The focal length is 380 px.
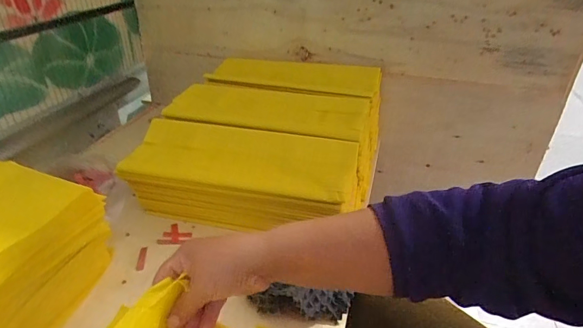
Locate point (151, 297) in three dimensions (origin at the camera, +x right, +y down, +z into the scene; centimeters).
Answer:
(-12.7, 12.1, 34.1)

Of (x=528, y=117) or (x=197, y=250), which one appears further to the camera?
(x=528, y=117)

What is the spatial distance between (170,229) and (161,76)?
54.3 centimetres

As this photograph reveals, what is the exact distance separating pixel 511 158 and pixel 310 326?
666 mm

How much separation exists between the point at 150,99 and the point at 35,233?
0.73 m

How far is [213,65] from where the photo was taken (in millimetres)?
973

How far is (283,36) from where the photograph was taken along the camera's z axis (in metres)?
0.88

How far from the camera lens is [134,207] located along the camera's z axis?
25.85 inches

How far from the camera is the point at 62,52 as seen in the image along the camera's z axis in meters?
0.78

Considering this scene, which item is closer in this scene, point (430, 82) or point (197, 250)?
point (197, 250)

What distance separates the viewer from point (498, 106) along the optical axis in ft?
2.72

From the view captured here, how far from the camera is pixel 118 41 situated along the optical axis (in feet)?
3.04

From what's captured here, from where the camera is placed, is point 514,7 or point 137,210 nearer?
point 137,210

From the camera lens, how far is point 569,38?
0.75 meters

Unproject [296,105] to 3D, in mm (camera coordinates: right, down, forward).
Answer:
(10, -116, 742)

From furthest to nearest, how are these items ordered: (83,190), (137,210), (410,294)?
(137,210)
(83,190)
(410,294)

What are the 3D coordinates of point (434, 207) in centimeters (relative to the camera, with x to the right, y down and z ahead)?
(12.6, 3.8, 33.2)

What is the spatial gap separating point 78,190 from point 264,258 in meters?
0.29

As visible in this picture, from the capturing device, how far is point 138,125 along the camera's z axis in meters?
1.02

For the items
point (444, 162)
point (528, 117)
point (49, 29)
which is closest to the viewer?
point (49, 29)

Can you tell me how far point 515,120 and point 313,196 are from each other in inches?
22.48

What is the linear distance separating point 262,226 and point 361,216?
0.992 ft

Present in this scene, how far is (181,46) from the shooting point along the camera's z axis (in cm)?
94.9
